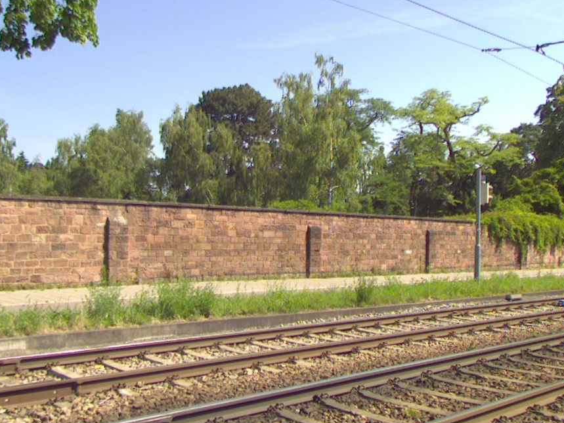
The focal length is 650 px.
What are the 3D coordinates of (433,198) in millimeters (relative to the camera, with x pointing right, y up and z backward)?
(12793, 997, -57402)

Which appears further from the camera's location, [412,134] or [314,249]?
[412,134]

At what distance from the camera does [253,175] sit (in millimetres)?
49296

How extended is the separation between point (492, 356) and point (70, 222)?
10066 mm

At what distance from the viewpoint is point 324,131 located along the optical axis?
43.2m

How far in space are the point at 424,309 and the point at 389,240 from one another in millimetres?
10906

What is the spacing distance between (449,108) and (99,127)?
1351 inches

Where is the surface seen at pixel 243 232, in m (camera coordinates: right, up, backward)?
(-1.16, -0.61, -18.90)

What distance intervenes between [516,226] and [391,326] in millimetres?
20575

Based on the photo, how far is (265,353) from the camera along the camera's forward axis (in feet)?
26.1

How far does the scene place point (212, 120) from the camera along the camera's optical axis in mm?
63954

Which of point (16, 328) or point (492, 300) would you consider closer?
point (16, 328)

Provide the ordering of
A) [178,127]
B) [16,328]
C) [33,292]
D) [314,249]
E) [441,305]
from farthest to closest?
1. [178,127]
2. [314,249]
3. [441,305]
4. [33,292]
5. [16,328]

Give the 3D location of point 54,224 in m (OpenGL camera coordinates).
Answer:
(-5.27, -0.27, -14.67)

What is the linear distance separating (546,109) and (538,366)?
61.5 metres

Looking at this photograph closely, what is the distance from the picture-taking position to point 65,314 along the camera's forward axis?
30.2ft

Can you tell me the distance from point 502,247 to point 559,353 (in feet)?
70.0

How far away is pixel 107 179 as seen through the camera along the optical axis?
66191 millimetres

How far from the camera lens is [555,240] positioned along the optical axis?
113ft

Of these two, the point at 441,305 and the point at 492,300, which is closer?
the point at 441,305

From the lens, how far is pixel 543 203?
118 ft

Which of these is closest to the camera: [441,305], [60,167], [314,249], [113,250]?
[441,305]

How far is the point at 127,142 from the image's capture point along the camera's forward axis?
6935 cm
